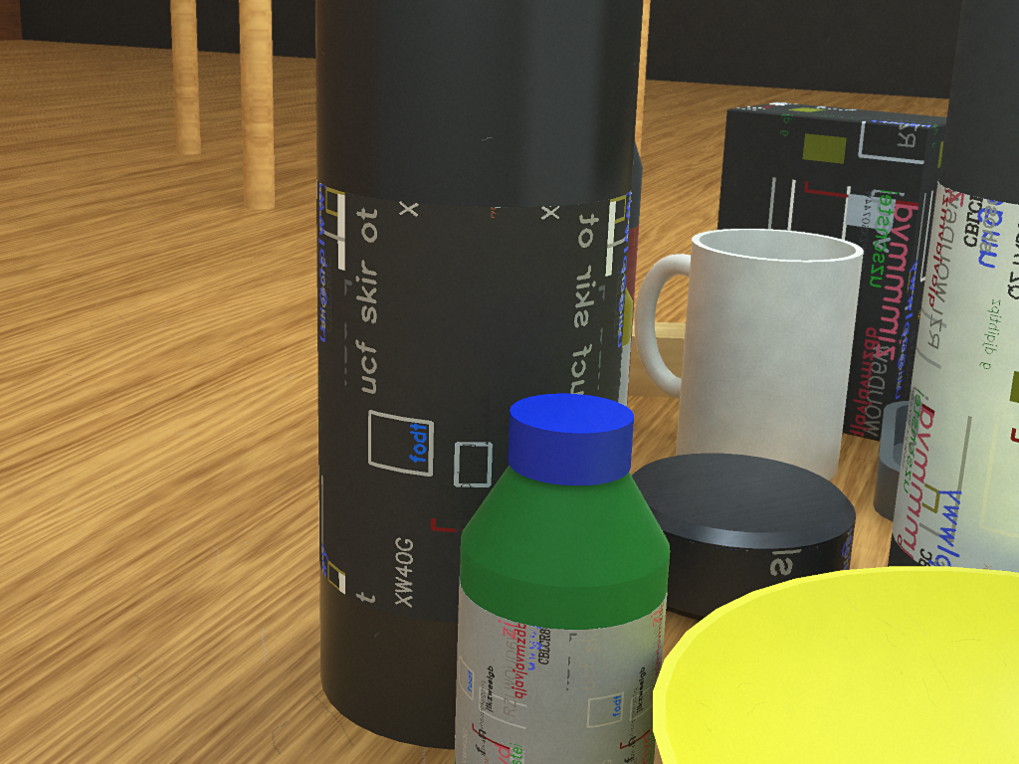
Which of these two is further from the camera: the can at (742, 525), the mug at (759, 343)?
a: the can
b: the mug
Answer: b: the mug
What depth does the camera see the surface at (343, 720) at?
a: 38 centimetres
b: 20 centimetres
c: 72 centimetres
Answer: a: 38 centimetres
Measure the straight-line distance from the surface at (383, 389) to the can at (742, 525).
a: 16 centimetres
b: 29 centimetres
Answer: a: 16 centimetres
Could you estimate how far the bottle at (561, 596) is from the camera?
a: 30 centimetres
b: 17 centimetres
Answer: a: 30 centimetres
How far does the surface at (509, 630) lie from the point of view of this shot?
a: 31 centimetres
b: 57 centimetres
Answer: a: 31 centimetres
